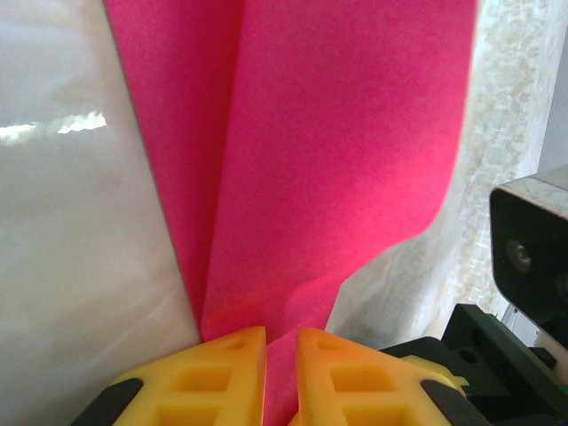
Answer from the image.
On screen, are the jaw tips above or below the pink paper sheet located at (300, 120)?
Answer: The jaw tips appear below the pink paper sheet located at (300, 120) in the shot.
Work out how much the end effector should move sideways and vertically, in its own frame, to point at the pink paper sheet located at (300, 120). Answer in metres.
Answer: It's 0.004 metres to the right and 0.057 metres up.
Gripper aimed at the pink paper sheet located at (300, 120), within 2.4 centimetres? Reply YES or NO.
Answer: NO.
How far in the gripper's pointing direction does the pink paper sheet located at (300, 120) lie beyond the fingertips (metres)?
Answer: 0.012 metres more.
